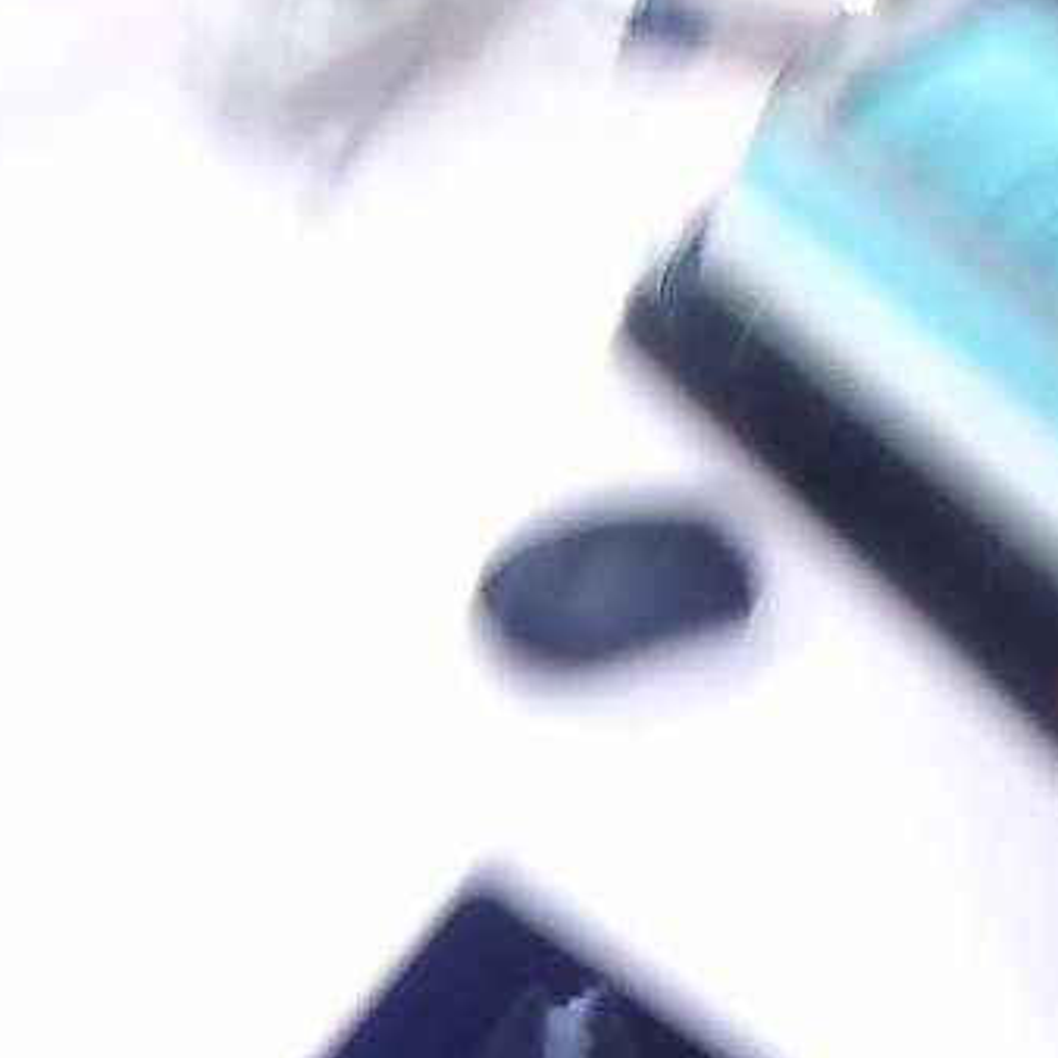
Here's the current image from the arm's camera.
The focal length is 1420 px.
[INFO] the pale desk at 89,502 depth: 53.1 cm
[INFO] the small rounded black mouse at 621,586 major axis length: 8.5 cm
